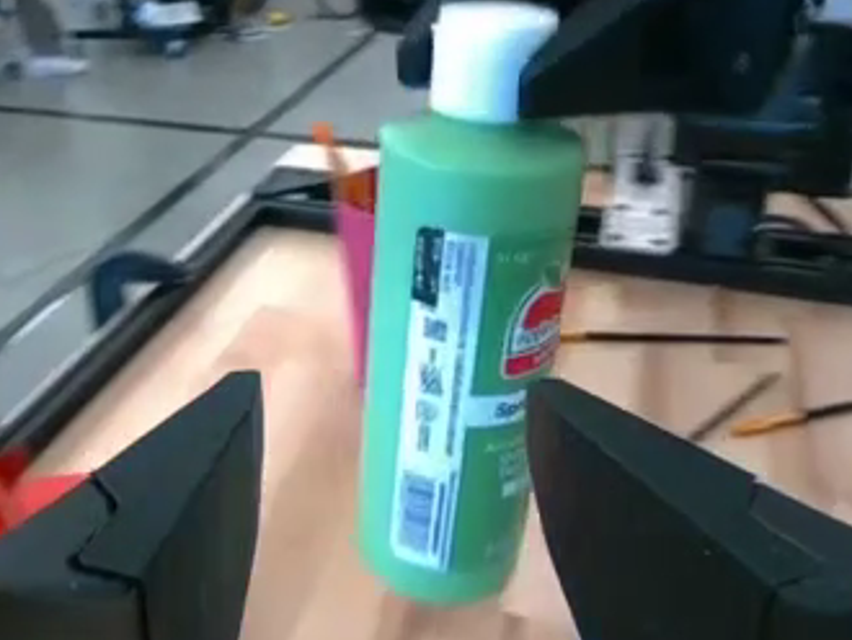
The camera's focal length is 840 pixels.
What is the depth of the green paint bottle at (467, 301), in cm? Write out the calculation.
True span ≈ 4.4 cm
Endpoints: (373, 296), (559, 307)
Span in the image = sqrt((559 - 373)^2 + (307 - 296)^2) = 186 px
Depth = focal length * true span / span in the image = 840 * 4.4 / 186 = 19.9 cm
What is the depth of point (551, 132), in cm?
18.7
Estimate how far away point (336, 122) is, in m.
3.206
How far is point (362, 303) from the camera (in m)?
0.487
